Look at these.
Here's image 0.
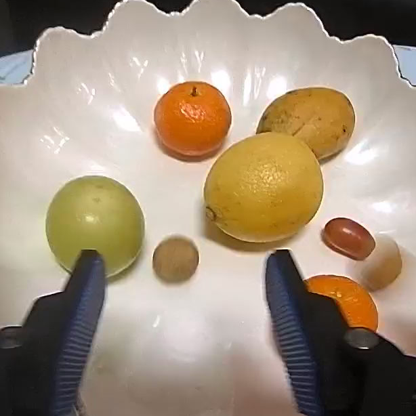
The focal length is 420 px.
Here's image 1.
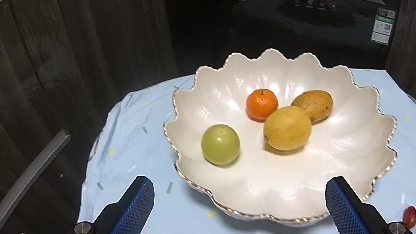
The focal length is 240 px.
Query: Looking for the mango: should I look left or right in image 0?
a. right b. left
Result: a. right
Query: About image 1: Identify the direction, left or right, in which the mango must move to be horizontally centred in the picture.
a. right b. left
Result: b. left
